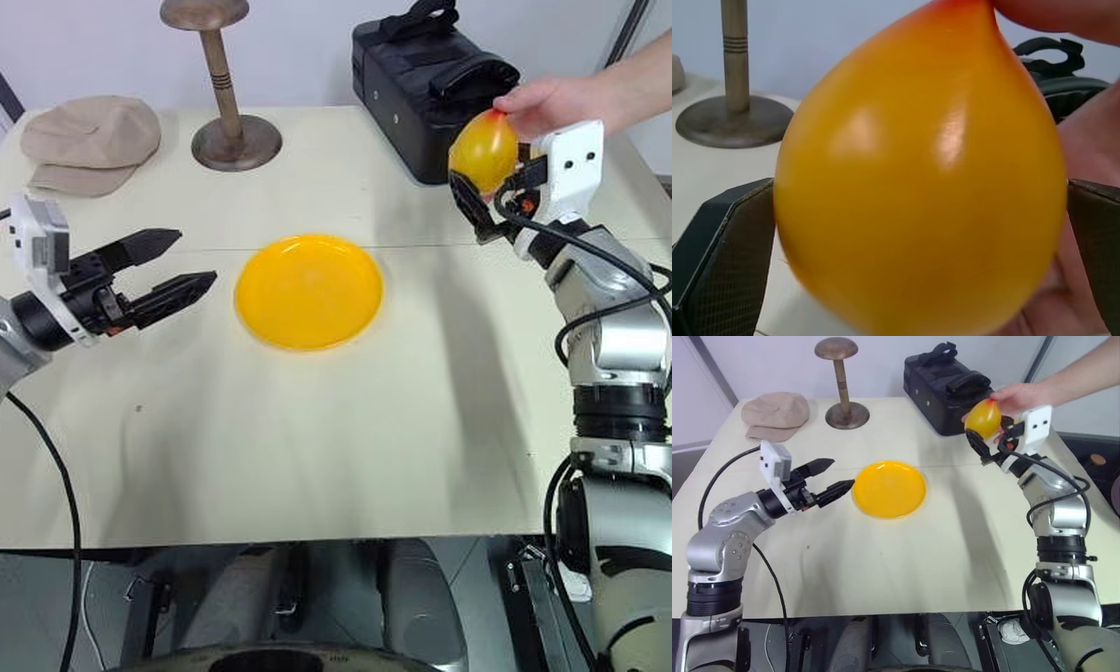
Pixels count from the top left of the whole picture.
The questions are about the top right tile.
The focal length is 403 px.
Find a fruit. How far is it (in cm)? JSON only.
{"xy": [921, 170], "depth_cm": 7.6}
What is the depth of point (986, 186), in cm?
7.6
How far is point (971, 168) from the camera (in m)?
0.076
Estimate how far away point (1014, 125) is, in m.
0.079
